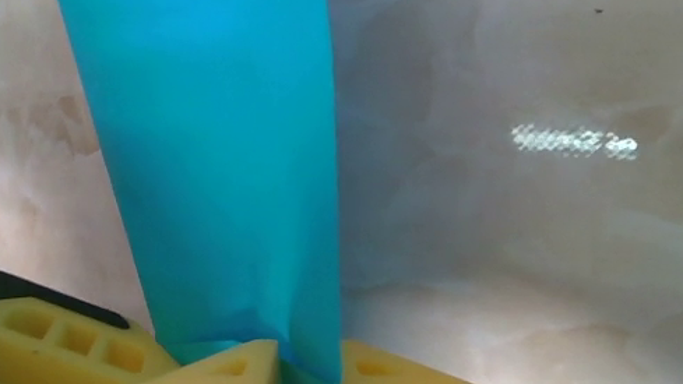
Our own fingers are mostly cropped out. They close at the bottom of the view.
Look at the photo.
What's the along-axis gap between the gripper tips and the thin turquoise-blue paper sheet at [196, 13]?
6 cm.

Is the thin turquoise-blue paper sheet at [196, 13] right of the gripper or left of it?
Left.

